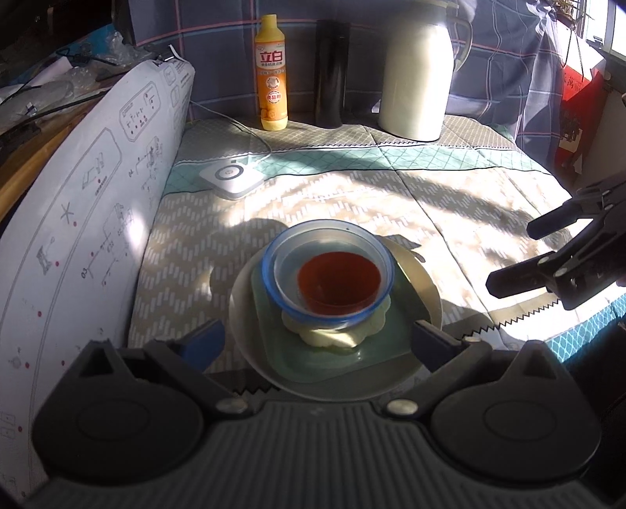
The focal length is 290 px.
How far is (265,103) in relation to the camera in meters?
0.512

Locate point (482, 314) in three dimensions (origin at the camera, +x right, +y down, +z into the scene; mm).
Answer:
(166, 63, 252)

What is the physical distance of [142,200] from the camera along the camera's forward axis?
0.314m

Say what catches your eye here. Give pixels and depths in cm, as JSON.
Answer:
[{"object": "white printed board", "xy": [98, 219], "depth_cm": 21.8}]

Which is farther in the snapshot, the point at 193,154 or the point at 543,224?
the point at 193,154

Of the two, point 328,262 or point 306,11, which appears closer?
point 328,262

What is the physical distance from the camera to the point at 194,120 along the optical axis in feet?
1.882

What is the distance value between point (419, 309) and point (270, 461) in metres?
0.223

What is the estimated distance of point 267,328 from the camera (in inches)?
9.14

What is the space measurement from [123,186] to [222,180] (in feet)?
0.506

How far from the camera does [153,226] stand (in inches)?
13.68

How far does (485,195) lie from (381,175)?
0.602ft

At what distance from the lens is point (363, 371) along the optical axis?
20.5 cm

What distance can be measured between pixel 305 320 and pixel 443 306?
0.478 feet

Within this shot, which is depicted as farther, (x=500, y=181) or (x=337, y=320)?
(x=500, y=181)

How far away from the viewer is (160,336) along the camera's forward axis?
238 millimetres

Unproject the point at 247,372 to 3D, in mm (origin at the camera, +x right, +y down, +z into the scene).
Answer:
(-56, 98, 216)

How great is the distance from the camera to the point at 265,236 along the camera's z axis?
1.092 feet
